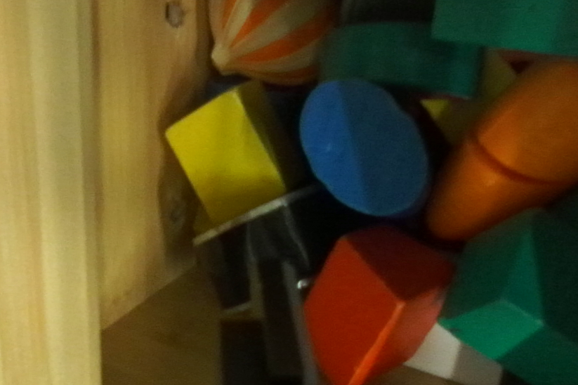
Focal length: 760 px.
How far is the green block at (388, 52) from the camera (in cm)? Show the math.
Real size: about 4.5 cm
Edges: (325, 45), (481, 64)
Size in pixels = sqrt((481 - 325)^2 + (64 - 45)^2) = 157 px
Distance from the camera = focal length * real size / size in pixels = 760 * 4.5 / 157 = 21.8 cm
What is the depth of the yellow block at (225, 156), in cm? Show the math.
Real size: about 3.5 cm
Edges: (187, 176), (282, 129)
Size in pixels = sqrt((282 - 187)^2 + (176 - 129)^2) = 106 px
Distance from the camera = focal length * real size / size in pixels = 760 * 3.5 / 106 = 25.1 cm
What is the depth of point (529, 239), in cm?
18.4
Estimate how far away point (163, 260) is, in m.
0.272
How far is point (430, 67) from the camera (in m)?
0.201
